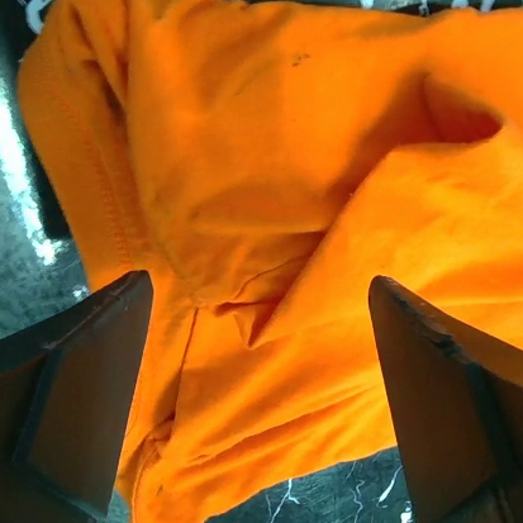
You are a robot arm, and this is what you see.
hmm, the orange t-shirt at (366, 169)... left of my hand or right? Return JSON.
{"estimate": "right"}
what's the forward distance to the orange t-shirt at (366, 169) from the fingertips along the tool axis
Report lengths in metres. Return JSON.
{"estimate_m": 0.037}
